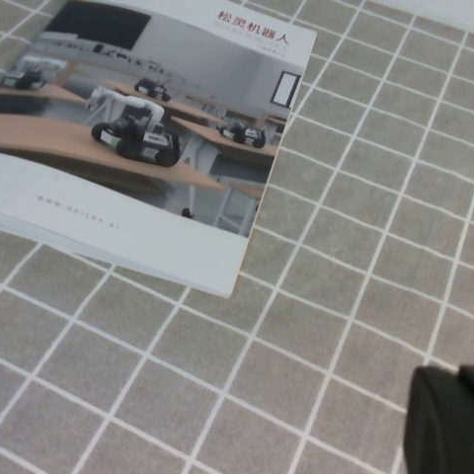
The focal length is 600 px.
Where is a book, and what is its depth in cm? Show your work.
Location: (120, 148)
Opposite edges: (2, 79), (271, 167)
Size in pixels = √((271 - 2)² + (167 - 79)²) = 283 px
True size ≈ 20.9 cm
Distance = focal length × true size / size in pixels = 600 × 20.9 / 283 = 44.3 cm
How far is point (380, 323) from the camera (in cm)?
36.3
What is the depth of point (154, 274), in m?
0.366
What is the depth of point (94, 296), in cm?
35.5
